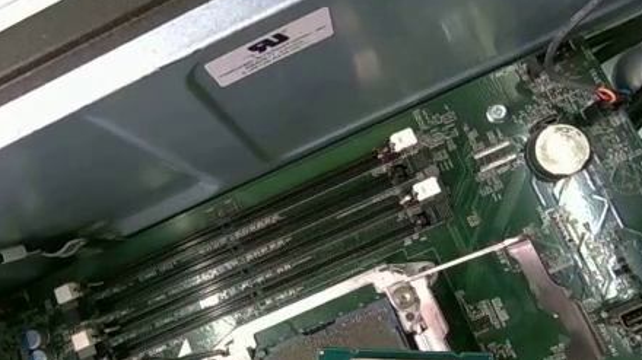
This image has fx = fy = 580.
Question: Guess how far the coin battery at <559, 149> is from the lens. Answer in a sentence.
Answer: From the viewpoint of this photo, the coin battery at <559, 149> is 8.6 in away.

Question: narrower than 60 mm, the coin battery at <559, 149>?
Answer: yes

